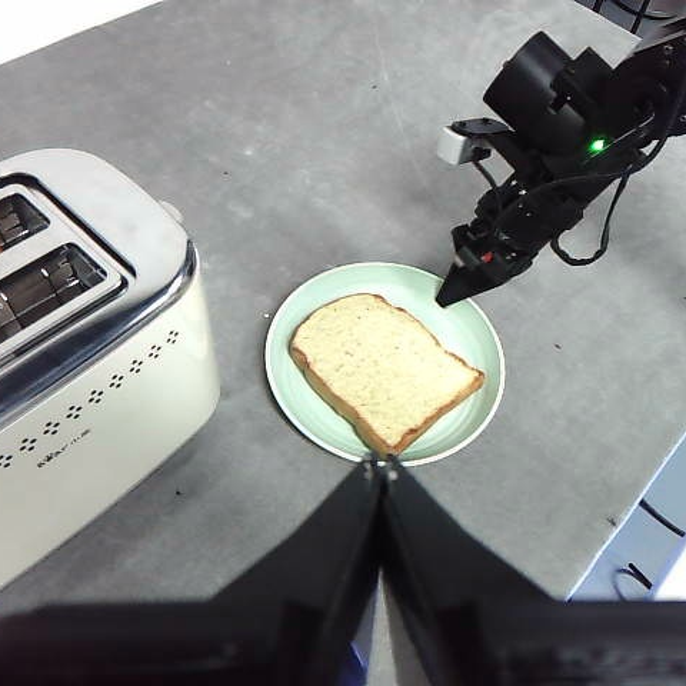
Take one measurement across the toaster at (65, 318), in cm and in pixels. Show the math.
Physical span ≈ 24.9 cm
Edges: (65, 150), (65, 539)
Span in the image = 539 − 150 = 389 px
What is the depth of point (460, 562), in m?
0.09
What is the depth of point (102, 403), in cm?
36.4
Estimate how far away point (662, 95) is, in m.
0.40
